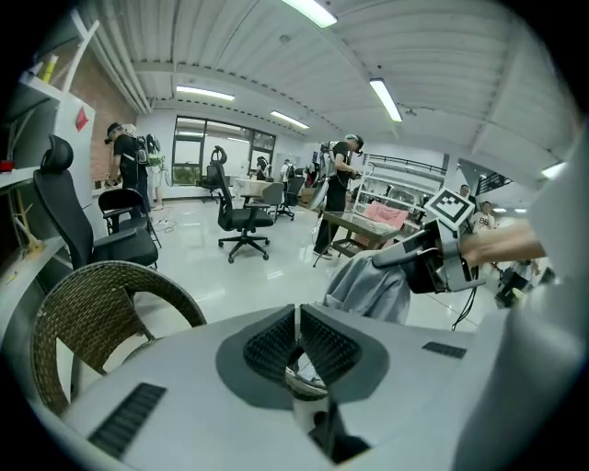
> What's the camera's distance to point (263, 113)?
Roughly 3.29 meters
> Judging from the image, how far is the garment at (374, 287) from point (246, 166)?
Roughly 5.00 meters
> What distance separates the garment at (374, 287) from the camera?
Roughly 0.22 meters
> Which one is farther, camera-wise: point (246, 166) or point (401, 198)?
Point (246, 166)
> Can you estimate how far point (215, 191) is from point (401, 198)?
Roughly 5.31 meters
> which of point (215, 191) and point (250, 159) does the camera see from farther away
Point (250, 159)
